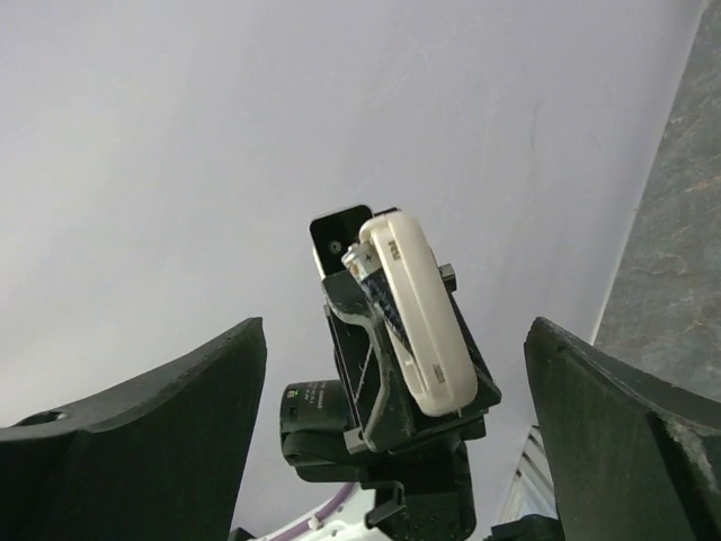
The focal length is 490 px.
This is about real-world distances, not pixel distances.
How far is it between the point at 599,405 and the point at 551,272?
0.661 meters

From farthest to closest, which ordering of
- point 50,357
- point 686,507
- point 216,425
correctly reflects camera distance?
point 50,357
point 216,425
point 686,507

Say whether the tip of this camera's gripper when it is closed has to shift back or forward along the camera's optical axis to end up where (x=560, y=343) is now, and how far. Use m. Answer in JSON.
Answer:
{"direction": "back", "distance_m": 0.034}

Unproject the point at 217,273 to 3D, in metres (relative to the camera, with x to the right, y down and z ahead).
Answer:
(-0.196, 0.004, 0.694)

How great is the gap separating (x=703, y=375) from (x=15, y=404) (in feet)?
2.772

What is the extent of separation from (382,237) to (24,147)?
0.720 metres

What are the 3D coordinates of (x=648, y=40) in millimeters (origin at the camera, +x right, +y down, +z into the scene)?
(425, -341, 682)

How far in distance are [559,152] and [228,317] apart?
20.98 inches

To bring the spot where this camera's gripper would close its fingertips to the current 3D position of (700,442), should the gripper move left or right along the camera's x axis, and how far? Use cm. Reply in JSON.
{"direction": "right", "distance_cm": 3.3}

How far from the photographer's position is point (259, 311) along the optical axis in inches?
27.54

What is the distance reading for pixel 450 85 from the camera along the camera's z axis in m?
0.682

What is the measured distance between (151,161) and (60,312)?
0.240 metres

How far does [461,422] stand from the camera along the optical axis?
22.5cm

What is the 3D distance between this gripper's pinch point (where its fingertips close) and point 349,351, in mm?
108

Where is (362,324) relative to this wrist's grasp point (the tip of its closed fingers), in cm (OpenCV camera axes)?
(-1.0, 0.7, 7.7)

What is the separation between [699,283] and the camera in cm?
47.3

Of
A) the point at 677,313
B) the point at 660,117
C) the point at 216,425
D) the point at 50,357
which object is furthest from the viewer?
the point at 50,357

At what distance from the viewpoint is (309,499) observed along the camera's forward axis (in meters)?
0.713

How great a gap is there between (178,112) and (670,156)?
645mm

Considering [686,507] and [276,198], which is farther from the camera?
[276,198]

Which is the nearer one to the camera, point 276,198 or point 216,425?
point 216,425

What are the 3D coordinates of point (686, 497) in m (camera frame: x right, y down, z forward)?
(0.045, 0.031, 0.063)

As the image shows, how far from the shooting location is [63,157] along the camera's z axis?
67.3cm

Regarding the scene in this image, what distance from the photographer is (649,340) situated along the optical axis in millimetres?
524

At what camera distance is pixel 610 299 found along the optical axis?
2.052 ft

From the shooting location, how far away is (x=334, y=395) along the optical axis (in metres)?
0.333
